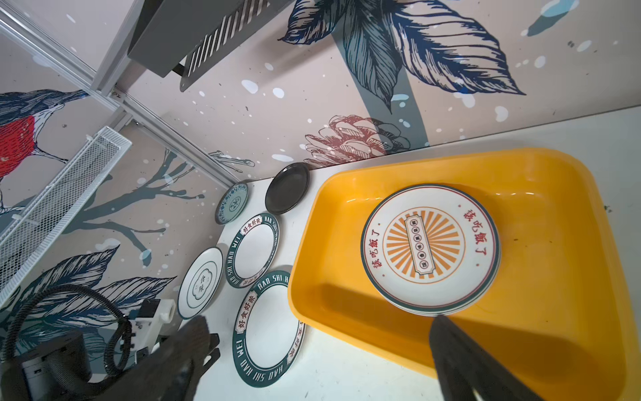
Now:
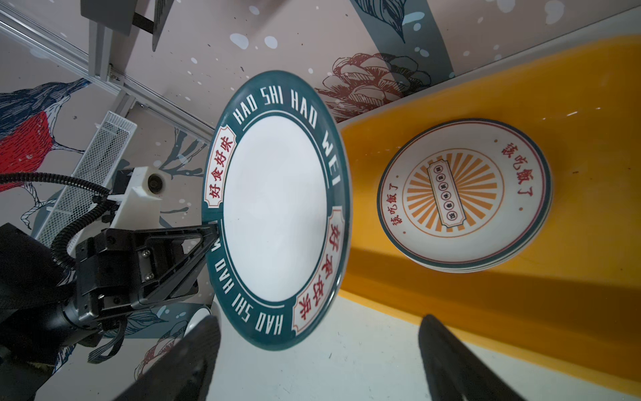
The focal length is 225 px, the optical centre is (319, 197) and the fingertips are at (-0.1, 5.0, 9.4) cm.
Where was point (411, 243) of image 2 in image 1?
[388, 285]
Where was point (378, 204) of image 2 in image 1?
[361, 247]
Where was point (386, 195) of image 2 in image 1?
[369, 240]
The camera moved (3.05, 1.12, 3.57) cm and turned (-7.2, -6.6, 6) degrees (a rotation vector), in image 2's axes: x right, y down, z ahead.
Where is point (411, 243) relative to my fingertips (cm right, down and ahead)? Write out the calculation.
Match in image 1: (388, 285)
Lens distortion: small
Corrected for the turn = (388, 285) rotated by (7.2, 6.6, -6) degrees = (422, 248)
Shift in x = 422 - 411 = 11 px
Pixels from centre = 422 - 319 = 103 px
Depth = (focal length * move right - pixels from centre * move ahead) / shift = (225 * 3.05 - 103 * 3.57) / 11 = (686.25 - 367.71) / 11 = 318.54 / 11 = 29.0 cm
Right of the camera ~ 11.8 cm
Down from the camera ~ 5.6 cm
Offset = (right, down, depth) - fingertips = (11.8, 5.6, 29.0) - (-0.1, 5.0, 9.4) = (11.9, 0.6, 19.6) cm
Between the fingers? no
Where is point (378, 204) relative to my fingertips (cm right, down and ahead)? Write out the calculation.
Match in image 1: (361, 247)
Lens distortion: small
Corrected for the turn = (361, 247) rotated by (7.2, 6.6, -6) degrees = (391, 213)
Shift in x = 391 - 378 = 13 px
Pixels from centre = 391 - 319 = 72 px
Depth = (focal length * move right - pixels from centre * move ahead) / shift = (225 * 3.05 - 72 * 3.57) / 13 = (686.25 - 257.04) / 13 = 429.21 / 13 = 33.0 cm
Right of the camera = (x - centre x) * depth / focal length = (378 - 319) * 33.0 / 225 = 8.7 cm
Down from the camera = (y - centre y) * depth / focal length = (204 - 197) * 33.0 / 225 = 1.0 cm
Offset = (right, down, depth) - fingertips = (8.7, 1.0, 33.0) - (-0.1, 5.0, 9.4) = (8.8, -4.0, 23.6) cm
Between the fingers? no
